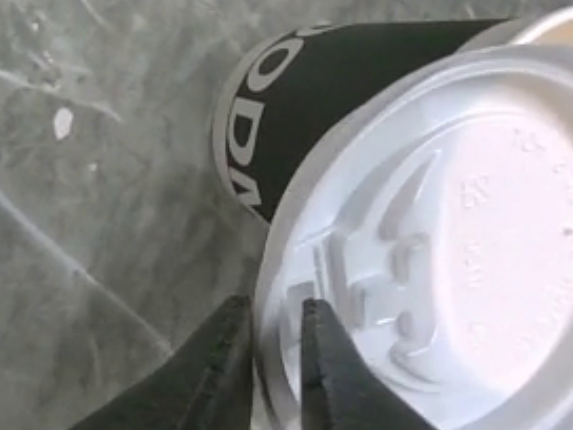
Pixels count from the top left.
The surface at (342, 428) lies at roughly 3.5 in from the camera.
distance from the surface at (342, 428) to the surface at (119, 243) is roughly 6.5 in
The distance between the camera and the surface at (460, 150) comes out to 6.2 in.
The vector from the surface at (95, 378) to the surface at (171, 369) has a length of 6.0 in.
Comparing how far the surface at (171, 369) and the surface at (317, 226) are from the camera, the farther is the surface at (317, 226).
